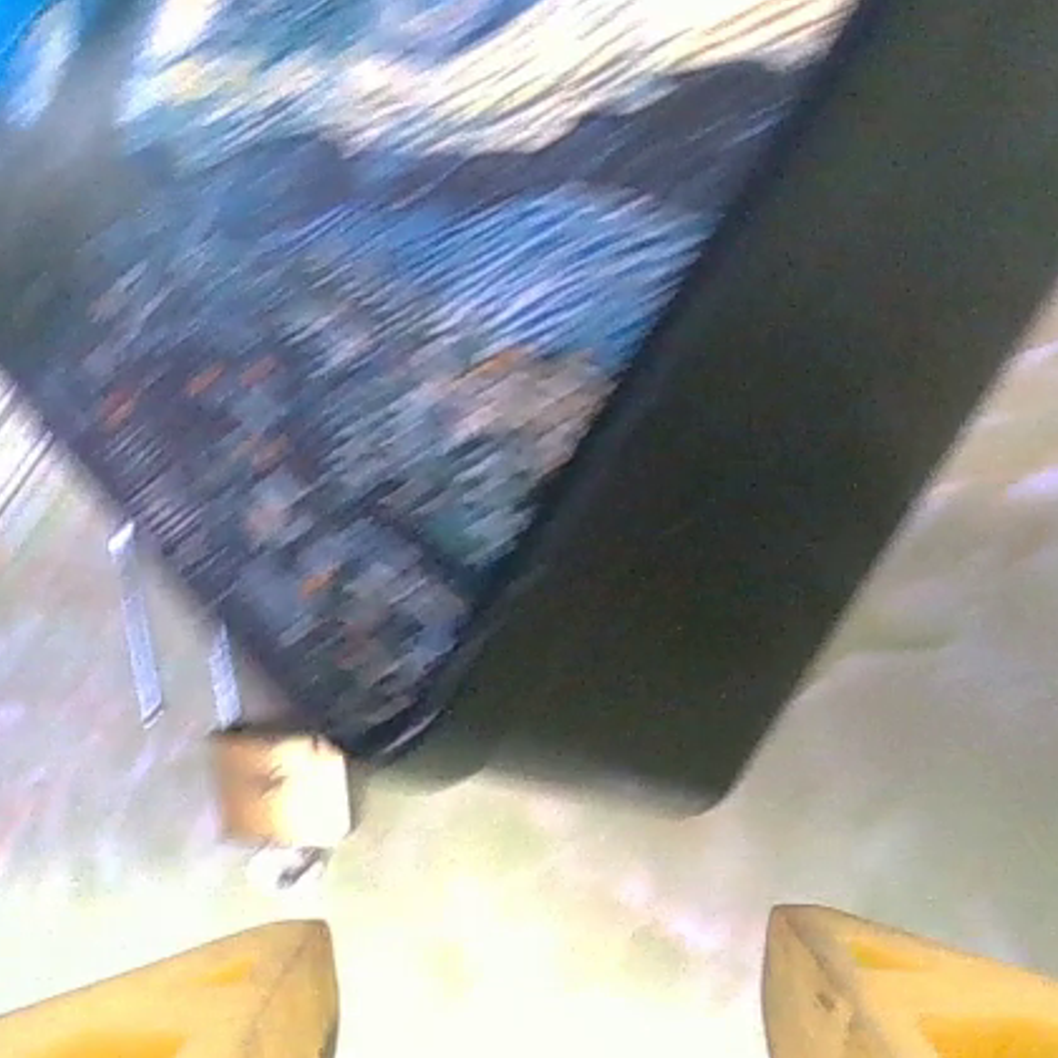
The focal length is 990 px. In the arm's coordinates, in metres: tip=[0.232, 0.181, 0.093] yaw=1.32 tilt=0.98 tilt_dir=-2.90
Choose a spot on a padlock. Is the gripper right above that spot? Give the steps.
Padlock: at (280, 789)
Going straight down, the gripper lands at: (856, 959)
Error right in the picture ≈ -0.119 m
Error up in the picture ≈ 0.039 m
Picture right, in the arm's axes = (cos(yaw), sin(yaw)) = (cos(1.32), sin(1.32)) = (0.248, 0.969)
Picture up, in the arm's axes = (-sin(yaw), cos(yaw)) = (-0.969, 0.248)
Move = error right × picture right + error up × picture up = -0.119 × (0.248, 0.969) + 0.039 × (-0.969, 0.248) = (-0.067, -0.106) m
New position = tip + move = (0.232, 0.181) + (-0.067, -0.106) = (0.165, 0.075) m
Distance to move = √((-0.067)² + (-0.106)²) = 0.125 m
Lined up (within 0.02 m)? 0.125 ≥ 0.02, so no
